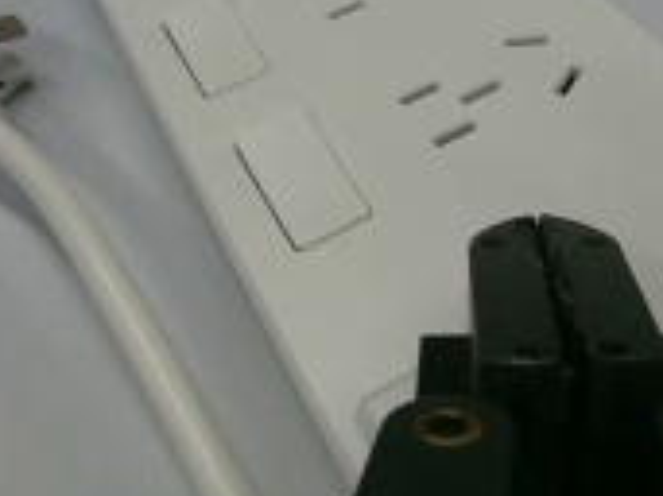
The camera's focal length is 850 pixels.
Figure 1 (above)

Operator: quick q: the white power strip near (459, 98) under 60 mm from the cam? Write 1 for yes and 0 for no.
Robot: 0
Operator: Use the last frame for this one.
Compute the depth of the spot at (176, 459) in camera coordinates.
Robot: Maybe 144 mm.
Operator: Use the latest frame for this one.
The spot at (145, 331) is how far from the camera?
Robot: It's roughly 143 mm from the lens.
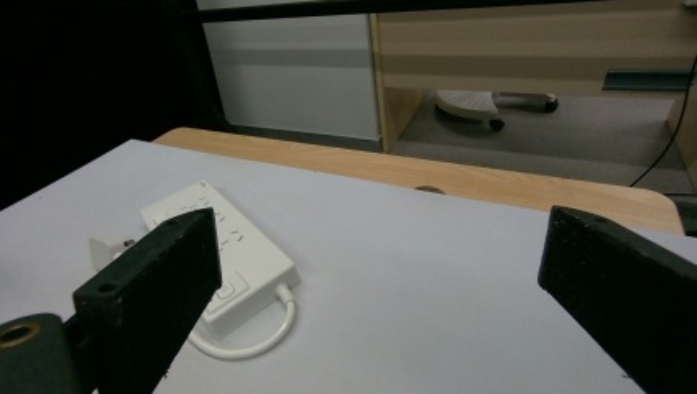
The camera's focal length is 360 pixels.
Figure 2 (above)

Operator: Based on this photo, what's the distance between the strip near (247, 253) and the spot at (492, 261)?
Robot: Close to 223 mm.
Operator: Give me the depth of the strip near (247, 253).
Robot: The camera is 334 mm from the strip near (247, 253).
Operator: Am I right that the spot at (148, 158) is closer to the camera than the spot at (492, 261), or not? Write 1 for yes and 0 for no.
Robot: 0
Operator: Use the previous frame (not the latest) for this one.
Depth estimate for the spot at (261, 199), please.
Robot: It's about 143 mm away.
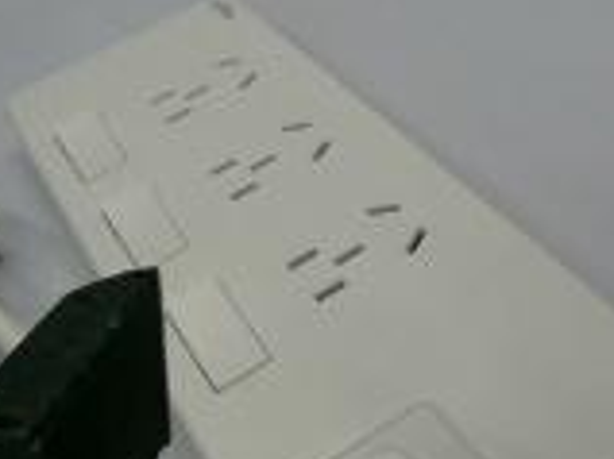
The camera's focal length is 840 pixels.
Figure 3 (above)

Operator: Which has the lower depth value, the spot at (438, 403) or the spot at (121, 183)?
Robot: The spot at (438, 403), it seems.
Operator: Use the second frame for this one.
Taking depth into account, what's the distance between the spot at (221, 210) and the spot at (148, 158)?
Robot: ~279 mm
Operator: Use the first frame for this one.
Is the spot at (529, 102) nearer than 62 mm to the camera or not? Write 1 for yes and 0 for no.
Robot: 0
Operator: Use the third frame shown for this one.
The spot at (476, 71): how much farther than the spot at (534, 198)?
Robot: The spot at (476, 71) is farther by 47 mm.
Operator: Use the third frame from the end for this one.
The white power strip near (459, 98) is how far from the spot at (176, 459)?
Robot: Straight line: 77 mm.
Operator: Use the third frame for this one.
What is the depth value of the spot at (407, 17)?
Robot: About 305 mm.
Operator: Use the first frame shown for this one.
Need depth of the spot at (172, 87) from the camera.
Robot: 167 mm or so.
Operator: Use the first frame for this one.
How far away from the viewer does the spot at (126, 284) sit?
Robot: 149 mm.
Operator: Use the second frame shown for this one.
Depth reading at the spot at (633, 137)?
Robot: The camera is 1505 mm from the spot at (633, 137).
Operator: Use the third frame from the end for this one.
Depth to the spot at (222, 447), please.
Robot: Around 131 mm.
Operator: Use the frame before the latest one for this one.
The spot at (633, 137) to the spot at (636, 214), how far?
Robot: Just about 1492 mm.
